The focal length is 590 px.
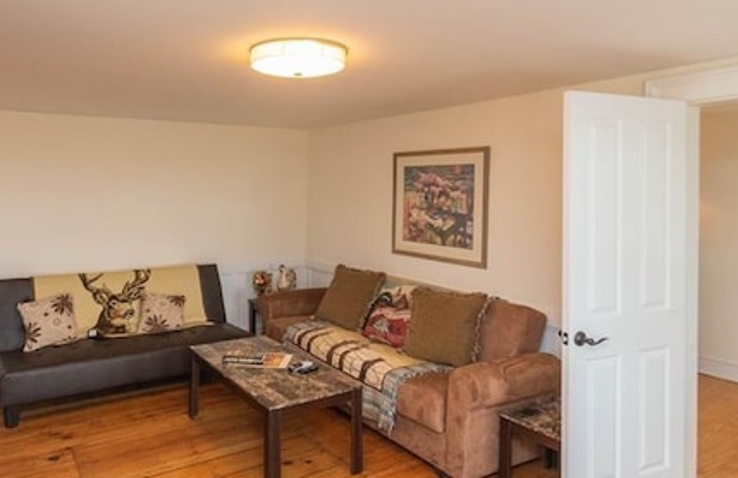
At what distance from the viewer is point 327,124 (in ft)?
17.4

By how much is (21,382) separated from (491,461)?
2.84 meters

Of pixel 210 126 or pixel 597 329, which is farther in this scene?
pixel 210 126

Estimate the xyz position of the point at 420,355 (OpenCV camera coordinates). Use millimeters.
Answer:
(316, 732, 3692)

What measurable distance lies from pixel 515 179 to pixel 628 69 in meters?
0.96

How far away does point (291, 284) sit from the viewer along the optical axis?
5.46m

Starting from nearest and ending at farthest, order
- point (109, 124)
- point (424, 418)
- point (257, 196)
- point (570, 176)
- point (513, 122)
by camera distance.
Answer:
point (570, 176) → point (424, 418) → point (513, 122) → point (109, 124) → point (257, 196)

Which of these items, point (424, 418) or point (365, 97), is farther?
point (365, 97)

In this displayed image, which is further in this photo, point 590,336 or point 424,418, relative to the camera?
point 424,418

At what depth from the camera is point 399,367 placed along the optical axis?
350cm

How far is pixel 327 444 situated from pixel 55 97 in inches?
110

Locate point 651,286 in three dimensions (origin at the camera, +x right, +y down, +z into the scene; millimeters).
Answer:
(1272, 221, 2785)

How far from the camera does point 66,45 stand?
96.9 inches

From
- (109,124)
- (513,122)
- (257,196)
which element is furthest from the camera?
(257,196)

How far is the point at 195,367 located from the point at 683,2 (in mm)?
3176

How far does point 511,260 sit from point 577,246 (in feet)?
4.09

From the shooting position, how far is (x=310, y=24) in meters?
2.22

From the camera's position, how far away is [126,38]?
2.37m

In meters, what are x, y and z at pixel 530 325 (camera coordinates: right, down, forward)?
(0.93, 0.51, 3.48)

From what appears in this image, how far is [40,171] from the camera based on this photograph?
4389 mm

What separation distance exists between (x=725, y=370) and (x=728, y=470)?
1.88 metres

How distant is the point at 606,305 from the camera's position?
2.65m

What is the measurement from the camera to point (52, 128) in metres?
4.43
